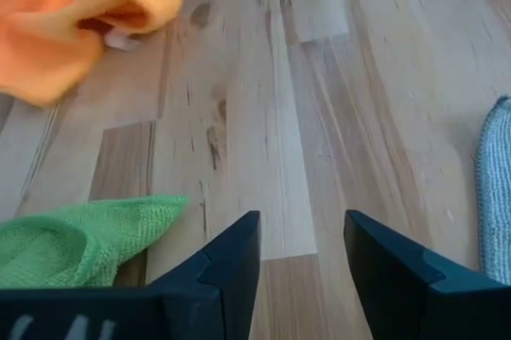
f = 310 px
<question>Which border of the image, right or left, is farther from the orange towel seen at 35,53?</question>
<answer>right</answer>
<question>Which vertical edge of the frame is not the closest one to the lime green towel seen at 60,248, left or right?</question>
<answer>right</answer>
